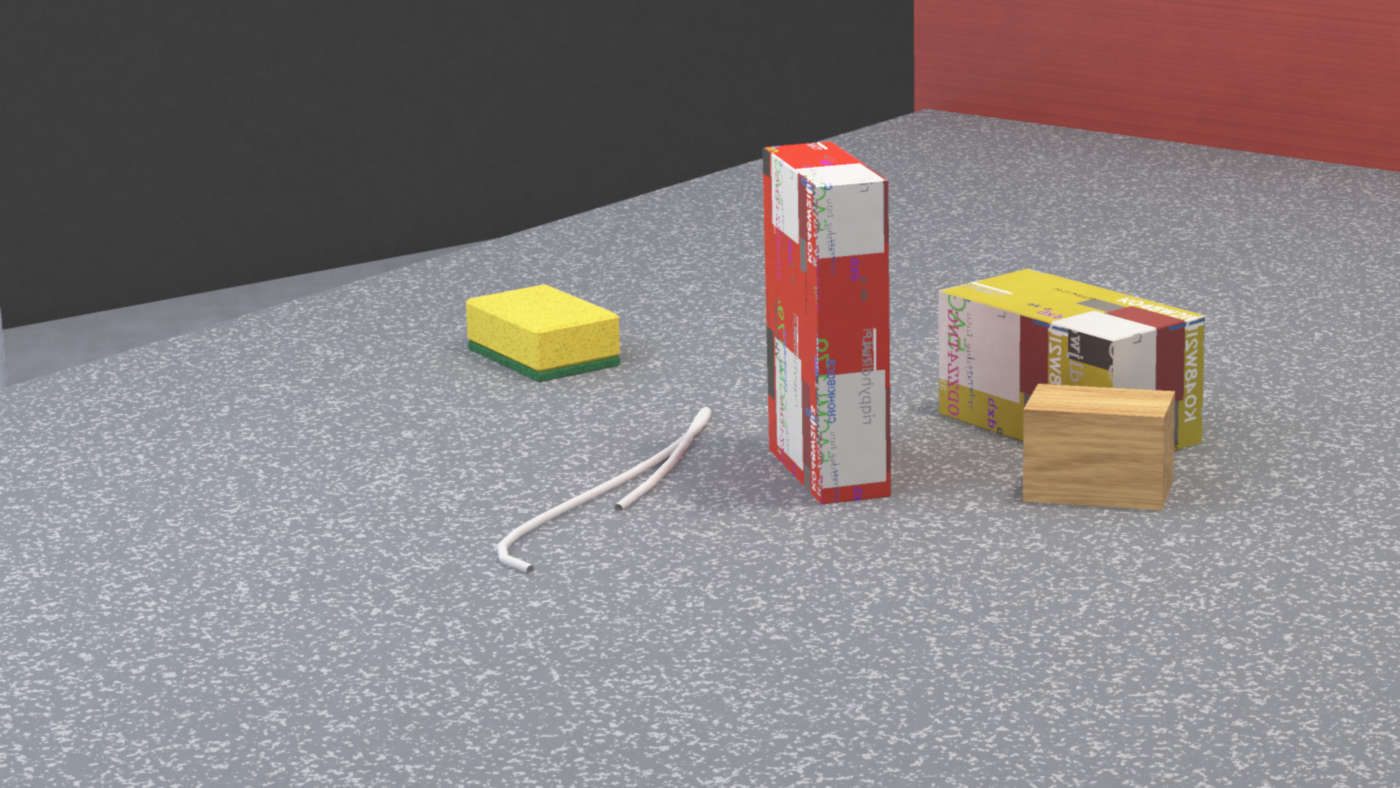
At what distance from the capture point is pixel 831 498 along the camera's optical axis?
5.074ft

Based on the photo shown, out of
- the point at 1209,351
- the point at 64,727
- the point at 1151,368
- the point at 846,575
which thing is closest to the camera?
the point at 64,727

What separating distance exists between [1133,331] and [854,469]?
168 millimetres

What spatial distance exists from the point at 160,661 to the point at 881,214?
16.73 inches

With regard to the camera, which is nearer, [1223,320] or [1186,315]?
[1186,315]

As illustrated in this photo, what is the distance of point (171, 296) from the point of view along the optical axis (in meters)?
4.969

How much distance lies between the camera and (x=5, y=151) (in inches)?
186.88

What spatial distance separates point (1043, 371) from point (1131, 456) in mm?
107

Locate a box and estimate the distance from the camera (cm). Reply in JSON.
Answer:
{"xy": [828, 320], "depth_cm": 151.8}

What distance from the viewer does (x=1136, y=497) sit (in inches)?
60.05

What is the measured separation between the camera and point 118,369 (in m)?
1.819

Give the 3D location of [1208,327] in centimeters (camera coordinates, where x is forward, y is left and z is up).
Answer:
(184.1, -31.3, 4.1)

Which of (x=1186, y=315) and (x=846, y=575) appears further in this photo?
(x=1186, y=315)

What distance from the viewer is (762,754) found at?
124.9 centimetres

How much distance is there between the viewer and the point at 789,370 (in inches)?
62.08

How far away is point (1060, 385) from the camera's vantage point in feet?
5.136

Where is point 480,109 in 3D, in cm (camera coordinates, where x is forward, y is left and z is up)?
(521.9, 38.4, 49.7)

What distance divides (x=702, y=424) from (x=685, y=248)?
410mm
